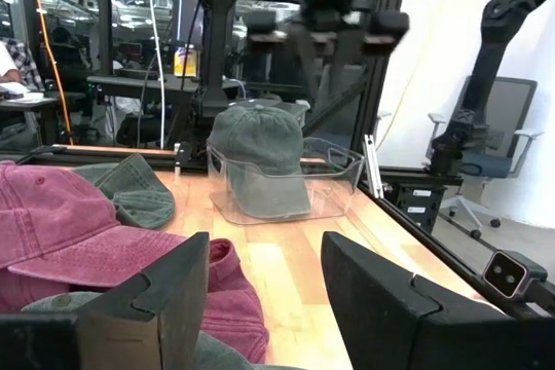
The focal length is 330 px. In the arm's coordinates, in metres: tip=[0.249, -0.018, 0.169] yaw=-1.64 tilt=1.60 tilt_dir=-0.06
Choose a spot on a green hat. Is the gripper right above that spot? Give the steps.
Green hat: pixel (259, 154)
Going straight down, the gripper lands: below the picture
Error right in the picture ≈ 0.026 m
Error up in the picture ≈ 0.443 m
Picture right, in the arm's axes = (cos(yaw), sin(yaw)) = (cos(-1.64), sin(-1.64)) = (-0.069, -0.998)
Picture up, in the arm's axes = (-sin(yaw), cos(yaw)) = (0.998, -0.069)
Move = error right × picture right + error up × picture up = 0.026 × (-0.069, -0.998) + 0.443 × (0.998, -0.069) = (0.440, -0.057) m
New position = tip + move = (0.249, -0.018) + (0.440, -0.057) = (0.689, -0.075) m
Length of the move = √(0.440² + (-0.057)²) = 0.444 m
Lined up (within 0.02 m)? 0.444 ≥ 0.02, so no
